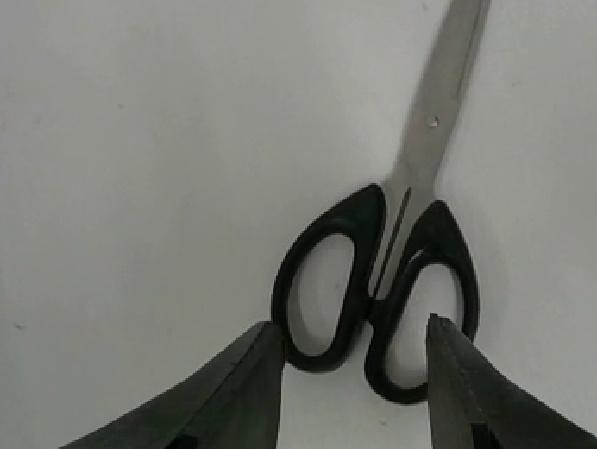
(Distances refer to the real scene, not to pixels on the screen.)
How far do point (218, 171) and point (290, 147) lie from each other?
0.088 feet

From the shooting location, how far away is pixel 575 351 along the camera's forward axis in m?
0.19

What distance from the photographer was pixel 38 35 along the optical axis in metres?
0.27

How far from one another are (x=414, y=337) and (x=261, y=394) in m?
0.09

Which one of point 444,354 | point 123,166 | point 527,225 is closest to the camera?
point 444,354

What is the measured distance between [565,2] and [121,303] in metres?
0.18

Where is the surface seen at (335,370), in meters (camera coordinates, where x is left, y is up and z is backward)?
(-0.012, -0.046, -0.212)

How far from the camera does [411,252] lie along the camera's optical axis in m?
0.21

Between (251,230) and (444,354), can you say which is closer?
(444,354)

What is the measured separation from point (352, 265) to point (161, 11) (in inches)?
4.71

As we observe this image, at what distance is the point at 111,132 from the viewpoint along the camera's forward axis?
255 mm

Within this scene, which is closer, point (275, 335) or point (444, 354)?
point (444, 354)

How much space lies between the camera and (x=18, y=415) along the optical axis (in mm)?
248

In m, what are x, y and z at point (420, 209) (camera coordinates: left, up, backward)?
(-0.038, 0.004, -0.208)

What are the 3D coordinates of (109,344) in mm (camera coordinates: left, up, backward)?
(64, -41, -241)

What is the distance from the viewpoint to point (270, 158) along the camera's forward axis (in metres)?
0.23

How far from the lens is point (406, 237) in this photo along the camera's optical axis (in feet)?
0.68

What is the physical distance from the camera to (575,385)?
18.8 cm

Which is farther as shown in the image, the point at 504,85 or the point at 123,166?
the point at 123,166

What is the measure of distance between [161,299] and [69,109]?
81 mm

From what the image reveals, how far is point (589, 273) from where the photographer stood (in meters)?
0.19

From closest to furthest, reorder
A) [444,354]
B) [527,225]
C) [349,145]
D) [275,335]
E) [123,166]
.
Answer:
[444,354] < [275,335] < [527,225] < [349,145] < [123,166]

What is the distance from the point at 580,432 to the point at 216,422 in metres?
0.05
